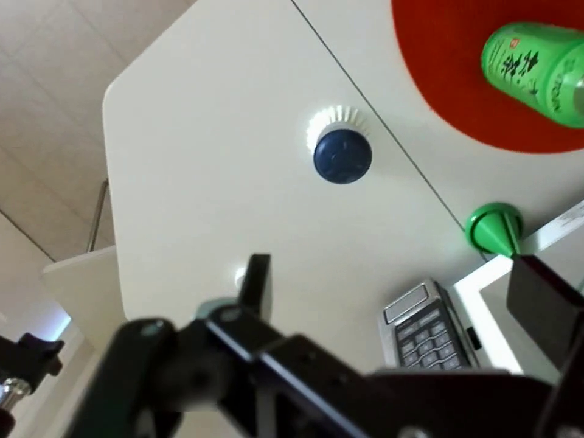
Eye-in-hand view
Input: To slide the green bottle at (568, 70) away from the centre of the photo, which side of it should you push on, right or left?
Output: Left
Input: If a laser pointer's dot moved from the green bottle at (568, 70) to the dark blue knob on a screen displaying this picture, would it travel left or right?
Output: Left
